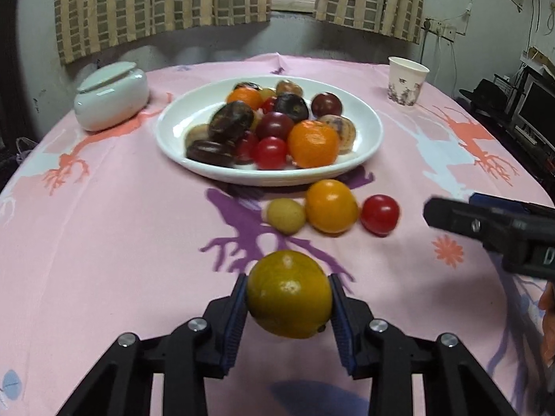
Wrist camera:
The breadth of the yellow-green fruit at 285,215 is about 1.1 inches.
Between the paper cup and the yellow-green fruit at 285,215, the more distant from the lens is the paper cup.
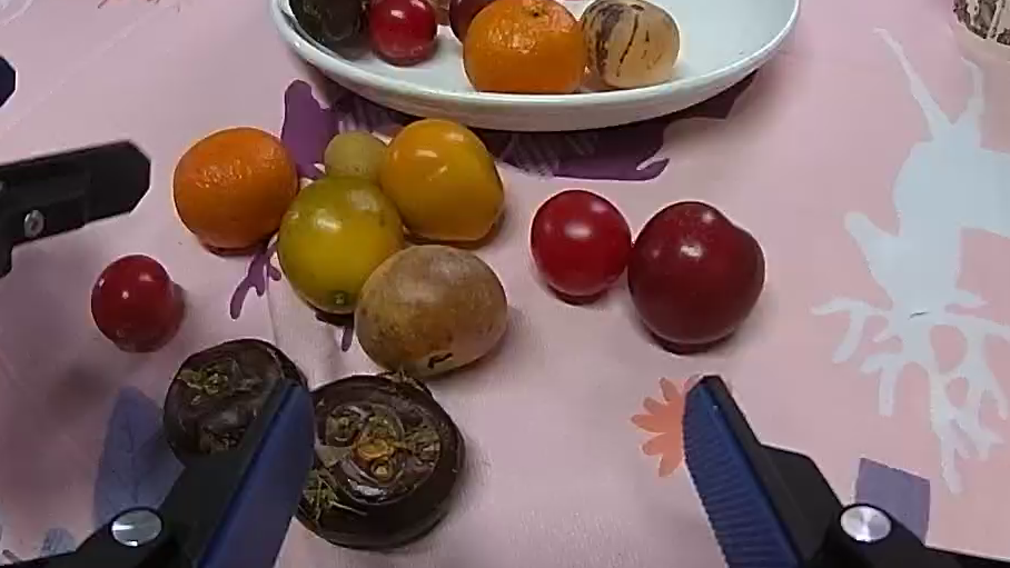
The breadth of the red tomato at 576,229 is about 1.2 inches.
